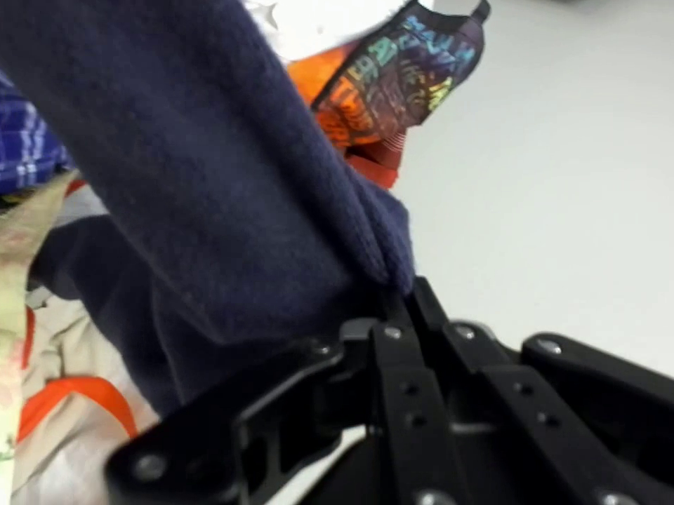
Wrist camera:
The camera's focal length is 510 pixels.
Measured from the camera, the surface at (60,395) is 617 millimetres away.
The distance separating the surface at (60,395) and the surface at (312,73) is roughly 493 millimetres.
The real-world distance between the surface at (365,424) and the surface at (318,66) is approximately 520 millimetres.
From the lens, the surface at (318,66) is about 579 millimetres away.
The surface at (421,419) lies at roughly 90 millimetres from the camera.
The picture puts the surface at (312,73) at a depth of 575 millimetres.
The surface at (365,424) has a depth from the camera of 124 millimetres.
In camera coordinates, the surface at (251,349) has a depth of 164 millimetres.
